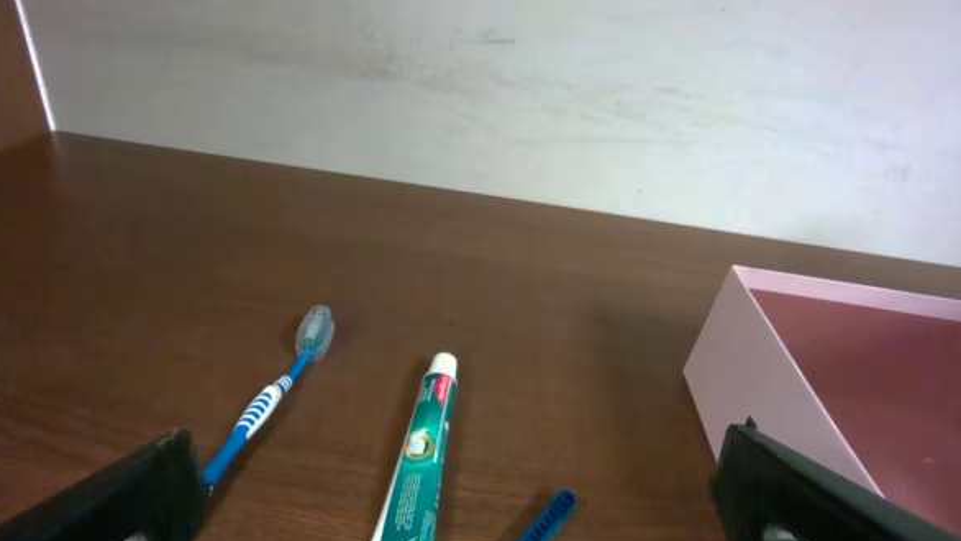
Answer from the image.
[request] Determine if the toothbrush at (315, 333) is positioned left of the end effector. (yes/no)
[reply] Yes
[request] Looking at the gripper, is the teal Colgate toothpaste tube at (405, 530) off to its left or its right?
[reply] The answer is left.
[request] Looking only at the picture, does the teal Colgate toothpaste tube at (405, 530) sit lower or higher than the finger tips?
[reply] In the picture, the teal Colgate toothpaste tube at (405, 530) appears lower than the finger tips.
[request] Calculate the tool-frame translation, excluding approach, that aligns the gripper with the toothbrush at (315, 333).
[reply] Go 97 millimeters left and 119 millimeters down.
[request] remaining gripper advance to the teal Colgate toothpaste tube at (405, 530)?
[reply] Approx. 96 millimeters.
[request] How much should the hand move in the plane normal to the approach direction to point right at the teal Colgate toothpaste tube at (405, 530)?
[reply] Move 26 millimeters left and 144 millimeters down.
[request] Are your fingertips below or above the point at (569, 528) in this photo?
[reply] In the photo, the fingertips are above the point at (569, 528).
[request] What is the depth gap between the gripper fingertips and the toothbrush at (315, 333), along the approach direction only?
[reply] 223 millimeters from the fingertips.
